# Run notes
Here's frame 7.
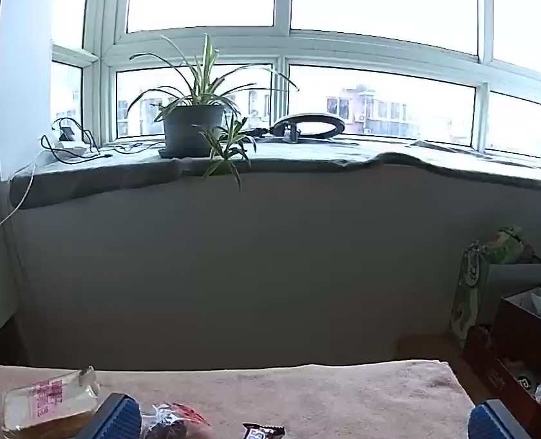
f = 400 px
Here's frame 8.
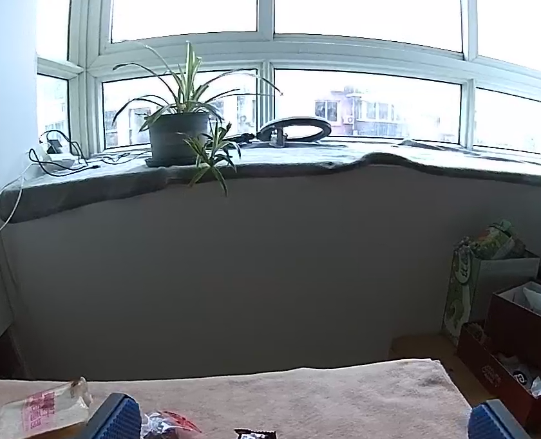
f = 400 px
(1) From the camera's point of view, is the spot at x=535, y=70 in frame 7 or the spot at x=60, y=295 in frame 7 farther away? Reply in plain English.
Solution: The spot at x=535, y=70 in frame 7, it's more distant.
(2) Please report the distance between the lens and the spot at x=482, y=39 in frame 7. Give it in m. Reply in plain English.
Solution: Around 1.481 meters.
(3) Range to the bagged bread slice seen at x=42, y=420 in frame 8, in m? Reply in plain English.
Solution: 0.291 meters or so.
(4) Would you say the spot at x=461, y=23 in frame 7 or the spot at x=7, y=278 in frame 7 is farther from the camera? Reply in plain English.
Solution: Probably the spot at x=461, y=23 in frame 7.
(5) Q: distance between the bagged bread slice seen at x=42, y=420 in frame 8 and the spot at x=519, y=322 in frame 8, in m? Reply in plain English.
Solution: It's about 0.809 meters.
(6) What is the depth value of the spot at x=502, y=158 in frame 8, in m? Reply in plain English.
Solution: The spot at x=502, y=158 in frame 8 sits about 1.344 meters away.
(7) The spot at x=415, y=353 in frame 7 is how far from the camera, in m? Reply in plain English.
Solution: Close to 0.887 meters.
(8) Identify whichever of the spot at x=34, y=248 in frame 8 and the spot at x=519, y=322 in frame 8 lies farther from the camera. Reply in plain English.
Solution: The more distant is the spot at x=34, y=248 in frame 8.
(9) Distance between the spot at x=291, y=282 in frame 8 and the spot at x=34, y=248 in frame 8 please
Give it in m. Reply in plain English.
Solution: Best guess: 0.603 meters.
